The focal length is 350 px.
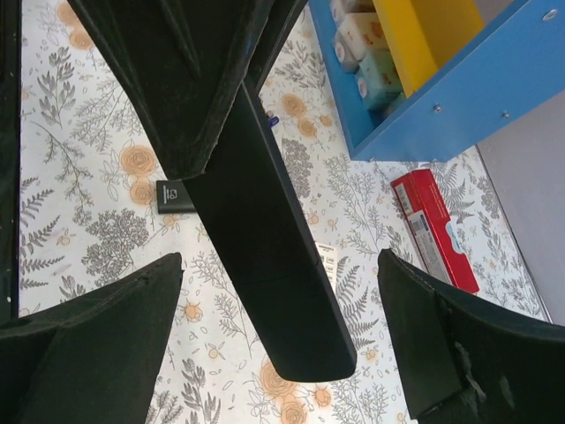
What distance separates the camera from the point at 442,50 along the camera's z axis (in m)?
0.45

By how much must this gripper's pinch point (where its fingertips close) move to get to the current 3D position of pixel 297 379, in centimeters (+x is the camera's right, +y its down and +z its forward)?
(0.8, 5.3, 0.4)

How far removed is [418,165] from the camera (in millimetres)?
569

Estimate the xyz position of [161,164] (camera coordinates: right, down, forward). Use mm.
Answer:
(-41, -17, 117)

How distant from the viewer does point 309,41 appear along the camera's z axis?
0.58 metres

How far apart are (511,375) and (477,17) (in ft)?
1.70

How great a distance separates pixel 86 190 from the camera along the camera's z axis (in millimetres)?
366

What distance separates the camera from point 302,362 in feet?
0.49

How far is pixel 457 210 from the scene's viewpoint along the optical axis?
1.866 feet

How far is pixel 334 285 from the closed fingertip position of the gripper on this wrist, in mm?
286

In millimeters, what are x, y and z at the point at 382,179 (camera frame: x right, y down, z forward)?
(152, -55, 529)

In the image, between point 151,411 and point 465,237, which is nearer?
point 151,411

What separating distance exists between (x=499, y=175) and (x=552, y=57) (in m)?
0.31

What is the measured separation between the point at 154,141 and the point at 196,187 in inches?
0.83

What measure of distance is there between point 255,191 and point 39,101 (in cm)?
38.5

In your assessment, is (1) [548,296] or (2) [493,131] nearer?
(2) [493,131]

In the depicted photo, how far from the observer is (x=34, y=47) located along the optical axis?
39.8 cm

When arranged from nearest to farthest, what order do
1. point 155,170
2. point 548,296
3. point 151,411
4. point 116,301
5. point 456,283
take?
point 116,301
point 151,411
point 155,170
point 456,283
point 548,296

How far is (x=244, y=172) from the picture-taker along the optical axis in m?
0.12

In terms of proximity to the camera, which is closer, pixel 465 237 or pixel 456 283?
pixel 456 283

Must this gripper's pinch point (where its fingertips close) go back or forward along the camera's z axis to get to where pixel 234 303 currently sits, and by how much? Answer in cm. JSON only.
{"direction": "forward", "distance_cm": 23.5}

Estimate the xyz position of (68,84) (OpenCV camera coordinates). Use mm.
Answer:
(-249, -153, 398)

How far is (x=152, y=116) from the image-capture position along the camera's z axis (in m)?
0.11

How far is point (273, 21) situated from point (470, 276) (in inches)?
18.26

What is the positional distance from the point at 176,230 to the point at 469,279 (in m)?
0.38

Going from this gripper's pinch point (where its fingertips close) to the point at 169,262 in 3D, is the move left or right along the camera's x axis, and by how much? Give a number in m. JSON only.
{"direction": "left", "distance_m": 0.042}

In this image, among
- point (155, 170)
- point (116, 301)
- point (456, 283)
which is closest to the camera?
point (116, 301)
